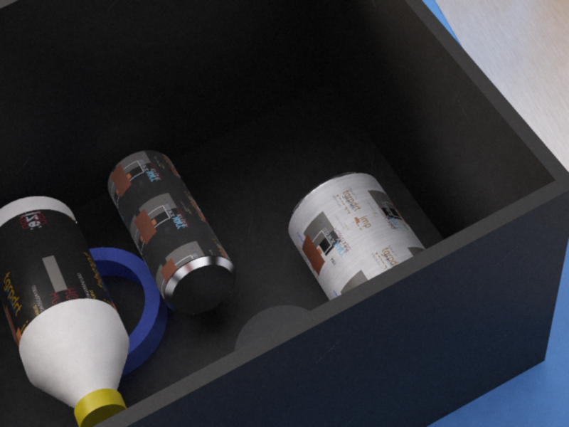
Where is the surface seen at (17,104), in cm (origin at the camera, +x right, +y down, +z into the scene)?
(-18.3, -7.4, 70.0)

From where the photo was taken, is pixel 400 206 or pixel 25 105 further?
pixel 400 206

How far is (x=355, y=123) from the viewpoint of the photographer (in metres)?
0.819

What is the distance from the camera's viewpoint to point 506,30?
5.613 feet

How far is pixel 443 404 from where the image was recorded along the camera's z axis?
26.22 inches

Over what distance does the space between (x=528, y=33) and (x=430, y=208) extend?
3.419 ft

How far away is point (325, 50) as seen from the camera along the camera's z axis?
2.653 feet

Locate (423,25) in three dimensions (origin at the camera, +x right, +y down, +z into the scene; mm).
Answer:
(79, -107, 583)

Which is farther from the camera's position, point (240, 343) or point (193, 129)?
point (193, 129)

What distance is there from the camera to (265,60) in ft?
2.583

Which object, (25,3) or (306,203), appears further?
(306,203)

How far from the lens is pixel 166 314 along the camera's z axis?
750 mm

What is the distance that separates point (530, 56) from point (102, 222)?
3.487 feet

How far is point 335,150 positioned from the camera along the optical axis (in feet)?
2.652

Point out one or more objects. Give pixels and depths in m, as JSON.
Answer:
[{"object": "can", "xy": [171, 233], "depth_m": 0.705}]

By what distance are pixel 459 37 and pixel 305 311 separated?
1100 millimetres

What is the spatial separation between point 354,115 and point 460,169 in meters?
0.193

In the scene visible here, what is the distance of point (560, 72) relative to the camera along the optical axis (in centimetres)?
164.9
